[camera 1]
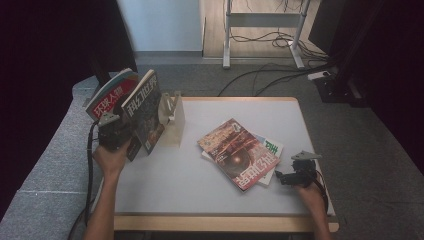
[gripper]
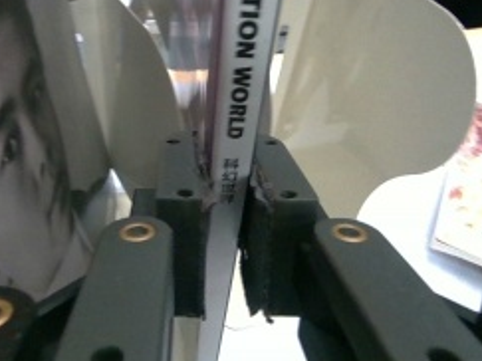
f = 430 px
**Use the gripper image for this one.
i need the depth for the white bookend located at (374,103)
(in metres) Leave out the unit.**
0.235

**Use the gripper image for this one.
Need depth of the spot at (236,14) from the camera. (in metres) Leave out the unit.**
0.072

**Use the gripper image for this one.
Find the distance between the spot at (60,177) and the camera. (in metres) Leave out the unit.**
0.193

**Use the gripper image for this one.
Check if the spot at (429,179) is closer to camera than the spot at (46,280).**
No.

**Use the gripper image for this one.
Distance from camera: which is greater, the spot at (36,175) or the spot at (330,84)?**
spot at (330,84)

